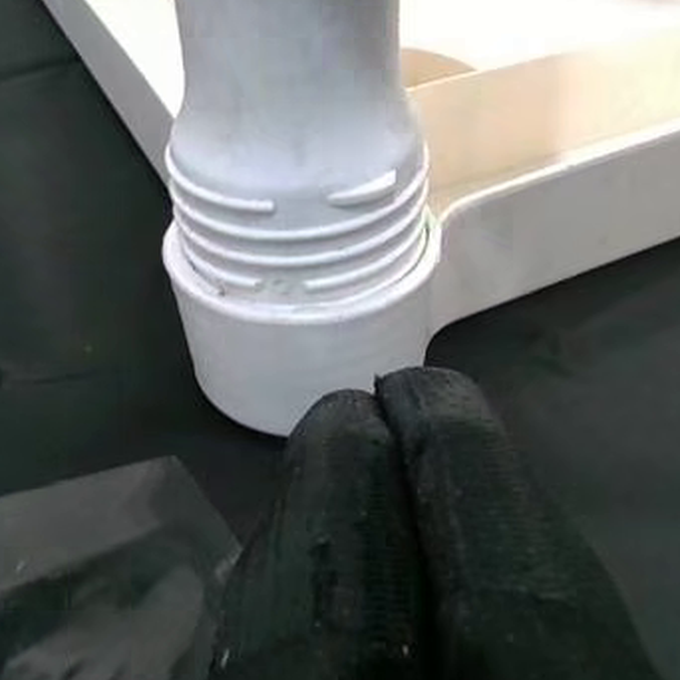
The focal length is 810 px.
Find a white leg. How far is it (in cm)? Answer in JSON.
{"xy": [303, 243], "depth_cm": 14.0}
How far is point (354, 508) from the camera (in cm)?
6.8
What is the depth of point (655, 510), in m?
0.161
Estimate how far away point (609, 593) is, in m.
0.063
